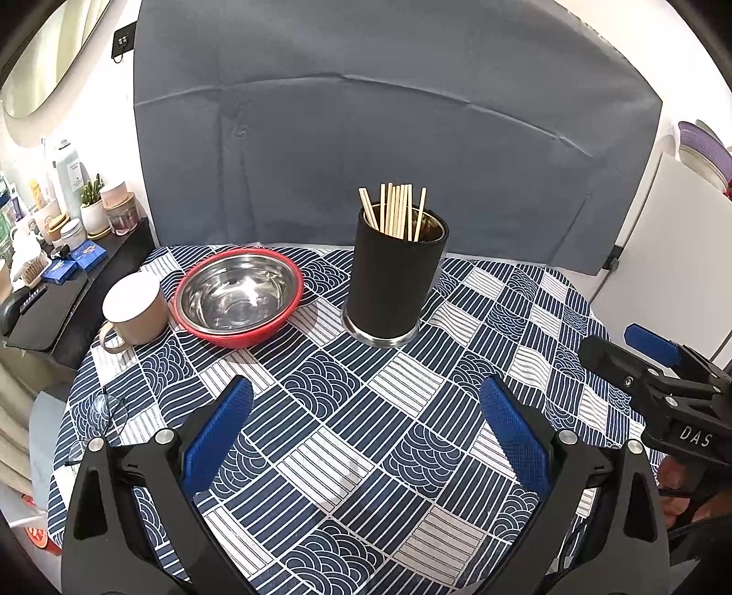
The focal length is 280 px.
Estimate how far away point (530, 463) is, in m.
0.07
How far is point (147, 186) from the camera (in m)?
0.40
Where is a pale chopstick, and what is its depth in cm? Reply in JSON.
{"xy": [417, 230], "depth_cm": 35.5}
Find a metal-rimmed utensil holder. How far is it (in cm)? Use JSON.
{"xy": [392, 271], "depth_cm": 30.9}
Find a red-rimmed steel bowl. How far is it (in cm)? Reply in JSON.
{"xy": [237, 296], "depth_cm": 38.7}
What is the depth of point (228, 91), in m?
0.32
